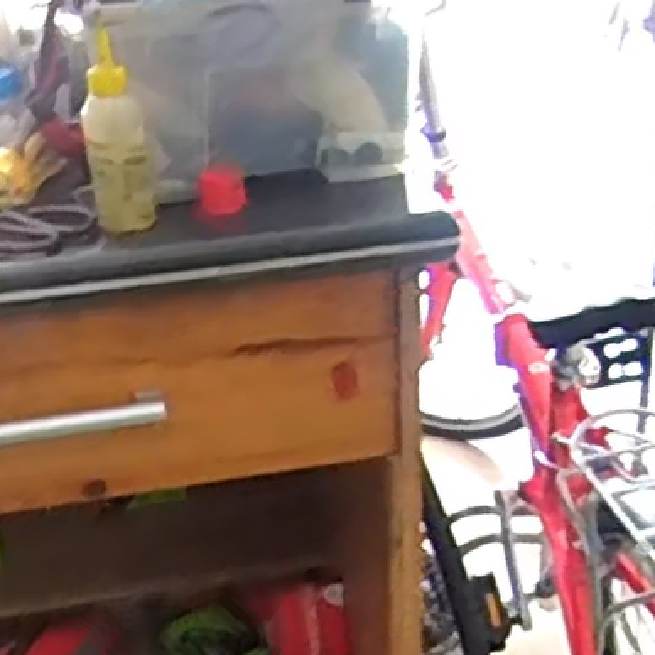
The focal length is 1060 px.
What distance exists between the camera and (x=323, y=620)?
1.18m

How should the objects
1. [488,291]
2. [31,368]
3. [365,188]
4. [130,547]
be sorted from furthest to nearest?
[488,291] → [130,547] → [365,188] → [31,368]

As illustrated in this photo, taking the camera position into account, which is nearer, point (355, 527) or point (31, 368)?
point (31, 368)

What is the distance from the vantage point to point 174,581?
4.140ft

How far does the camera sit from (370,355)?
0.85 m

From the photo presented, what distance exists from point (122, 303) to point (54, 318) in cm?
5.2

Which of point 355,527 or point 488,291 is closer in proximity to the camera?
point 355,527

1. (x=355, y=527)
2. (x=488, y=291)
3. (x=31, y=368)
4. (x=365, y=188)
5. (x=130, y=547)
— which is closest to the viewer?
(x=31, y=368)

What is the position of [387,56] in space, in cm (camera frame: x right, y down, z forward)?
(4.5, -20.7, 83.2)

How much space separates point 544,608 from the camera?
1.58 metres

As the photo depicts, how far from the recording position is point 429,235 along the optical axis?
80.1 cm

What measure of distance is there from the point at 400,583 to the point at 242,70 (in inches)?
17.62

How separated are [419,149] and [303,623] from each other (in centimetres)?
81.4

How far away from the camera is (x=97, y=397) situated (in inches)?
32.12

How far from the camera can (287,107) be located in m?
0.84

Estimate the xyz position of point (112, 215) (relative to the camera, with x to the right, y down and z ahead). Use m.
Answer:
(-0.158, -0.082, 0.770)

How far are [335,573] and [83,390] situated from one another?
0.50m

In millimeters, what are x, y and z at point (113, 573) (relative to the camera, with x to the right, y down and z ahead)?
(-260, 299, 1258)

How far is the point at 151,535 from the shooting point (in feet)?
4.11

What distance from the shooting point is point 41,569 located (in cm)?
123.5

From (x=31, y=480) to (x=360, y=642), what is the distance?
1.702ft

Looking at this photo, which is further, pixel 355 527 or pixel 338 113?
pixel 355 527

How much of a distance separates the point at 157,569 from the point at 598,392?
780 millimetres
